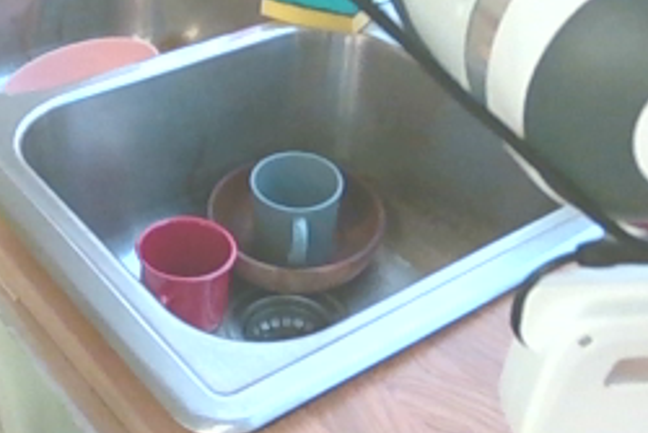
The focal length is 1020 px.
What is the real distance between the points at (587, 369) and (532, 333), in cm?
2.4
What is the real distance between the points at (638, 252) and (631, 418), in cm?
7.2
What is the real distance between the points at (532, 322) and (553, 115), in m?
0.127
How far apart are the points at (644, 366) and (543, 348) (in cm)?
4.1
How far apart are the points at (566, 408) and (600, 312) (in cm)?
4.6
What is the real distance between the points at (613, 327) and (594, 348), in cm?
1.1
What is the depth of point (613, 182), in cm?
29.3
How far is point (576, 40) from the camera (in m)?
0.280
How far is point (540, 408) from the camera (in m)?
0.396
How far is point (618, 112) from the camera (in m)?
0.280
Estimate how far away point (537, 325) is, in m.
0.392
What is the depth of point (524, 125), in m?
0.298
